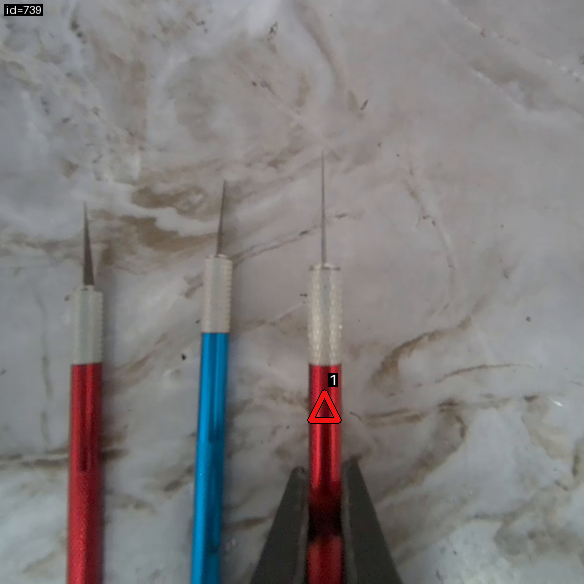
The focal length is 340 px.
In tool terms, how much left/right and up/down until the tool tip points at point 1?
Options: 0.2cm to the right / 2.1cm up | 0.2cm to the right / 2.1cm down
0.2cm to the right / 2.1cm up
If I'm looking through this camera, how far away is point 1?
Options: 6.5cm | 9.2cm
9.2cm
